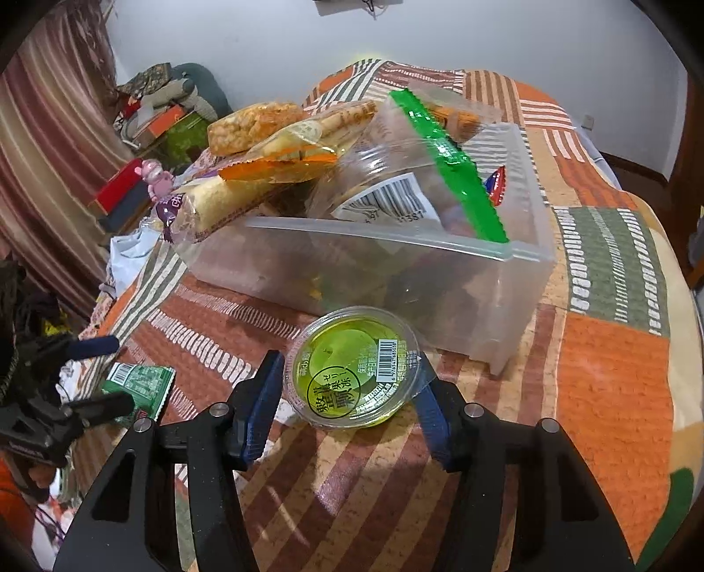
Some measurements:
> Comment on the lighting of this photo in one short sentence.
The indoor lighting is adequate, with some glare on the shiny plastic.
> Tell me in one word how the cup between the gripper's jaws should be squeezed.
Gently
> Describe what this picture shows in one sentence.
A black gripper holds a round, clear-lidded green cup in front of a translucent plastic bin full of packaged snacks on a patterned bedspread, with another gripper at the left.
> From the camera, how far is the spot at (329, 203)? Round it.
10cm
> Which is farther out, the round green jelly cup near (352, 364) or the spot at (196, 392)?
the spot at (196, 392)
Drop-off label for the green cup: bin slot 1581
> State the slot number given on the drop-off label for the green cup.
Bin slot 1581
> Can you tell me which is farther away, the spot at (493, 104) or the spot at (251, 501)?
the spot at (493, 104)
> In this picture, how far from the camera is the spot at (295, 367)? Round it.
11cm
